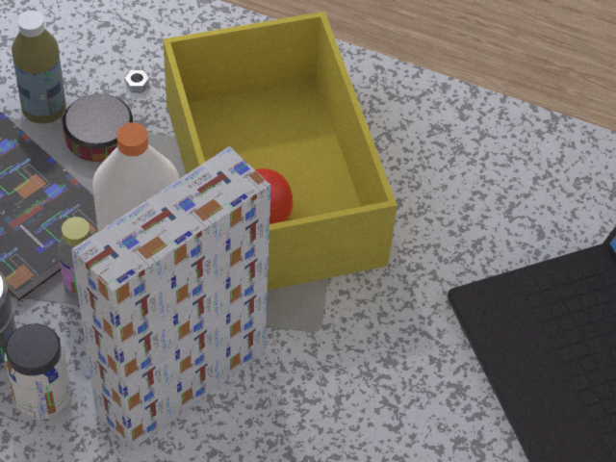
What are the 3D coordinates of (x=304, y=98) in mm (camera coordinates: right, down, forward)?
(-4, -167, 1932)

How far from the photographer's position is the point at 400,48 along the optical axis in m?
3.056

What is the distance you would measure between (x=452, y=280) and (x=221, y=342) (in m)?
0.315

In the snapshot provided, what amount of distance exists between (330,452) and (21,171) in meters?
0.509

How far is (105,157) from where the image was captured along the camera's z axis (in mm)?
1854

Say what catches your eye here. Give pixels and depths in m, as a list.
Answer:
- can [94,125]: 1.852 m
- book [35,210]: 1.794 m

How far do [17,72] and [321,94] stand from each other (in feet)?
1.241

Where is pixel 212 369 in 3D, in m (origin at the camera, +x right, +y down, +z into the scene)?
(-0.103, 0.148, 1.648)

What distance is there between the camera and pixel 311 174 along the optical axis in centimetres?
186.3

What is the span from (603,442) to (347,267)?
0.350 m

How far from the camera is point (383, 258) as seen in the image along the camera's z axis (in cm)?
177.7

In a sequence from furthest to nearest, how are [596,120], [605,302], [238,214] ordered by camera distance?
[596,120]
[605,302]
[238,214]

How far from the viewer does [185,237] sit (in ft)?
4.671

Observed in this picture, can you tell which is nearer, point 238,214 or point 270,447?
point 238,214

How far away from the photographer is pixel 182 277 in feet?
4.799

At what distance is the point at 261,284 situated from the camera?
1.594 metres

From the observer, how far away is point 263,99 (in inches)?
75.93
